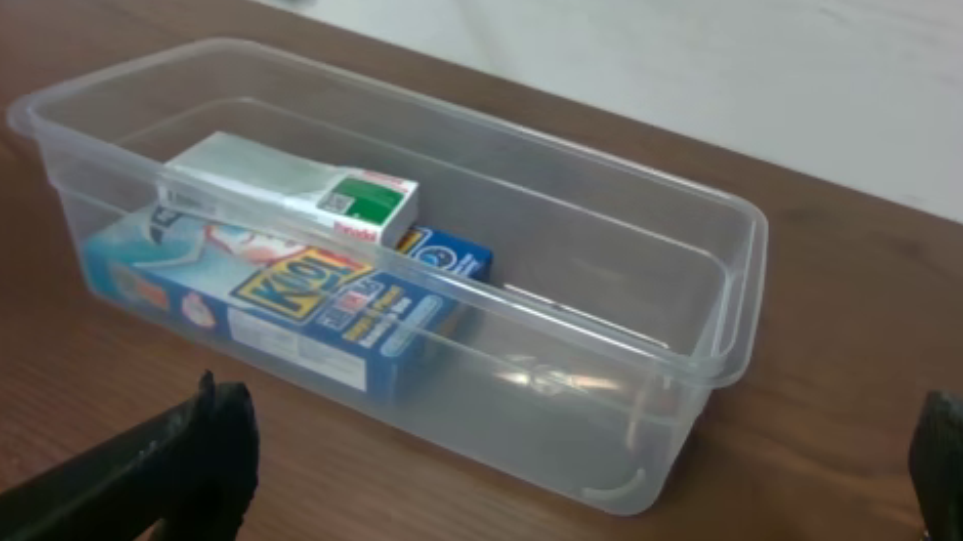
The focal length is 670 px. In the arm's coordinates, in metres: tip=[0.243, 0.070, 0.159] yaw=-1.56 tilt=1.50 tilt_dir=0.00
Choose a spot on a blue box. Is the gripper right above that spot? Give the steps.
Blue box: at (275, 294)
Spot straight below the gripper: below the picture
Gap right in the picture: about -0.124 m
Gap up in the picture: about 0.174 m
Picture right, in the arm's axes = (cos(yaw), sin(yaw)) = (cos(-1.56), sin(-1.56)) = (0.011, -1.000)
Picture up, in the arm's axes = (-sin(yaw), cos(yaw)) = (1.000, 0.011)
Move = gap right * picture right + gap up * picture up = -0.124 * (0.011, -1.000) + 0.174 * (1.000, 0.011) = (0.173, 0.126) m
Target = tip + move = (0.243, 0.070) + (0.173, 0.126) = (0.416, 0.196) m
Distance to move = sqrt(0.173^2 + 0.126^2) = 0.214 m
Lined up (within 0.02 m)? 0.214 >= 0.02, so no
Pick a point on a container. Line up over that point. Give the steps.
Container: at (562, 392)
Spot straight below the gripper: below the picture
Gap right in the picture: about 0.006 m
Gap up in the picture: about 0.115 m
Picture right, in the arm's axes = (cos(yaw), sin(yaw)) = (cos(-1.56), sin(-1.56)) = (0.011, -1.000)
Picture up, in the arm's axes = (-sin(yaw), cos(yaw)) = (1.000, 0.011)
Move = gap right * picture right + gap up * picture up = 0.006 * (0.011, -1.000) + 0.115 * (1.000, 0.011) = (0.115, -0.005) m
Target = tip + move = (0.243, 0.070) + (0.115, -0.005) = (0.358, 0.065) m
Distance to move = sqrt(0.115^2 + (-0.005)^2) = 0.115 m
Already lined up (within 0.02 m)? 0.115 >= 0.02, so no
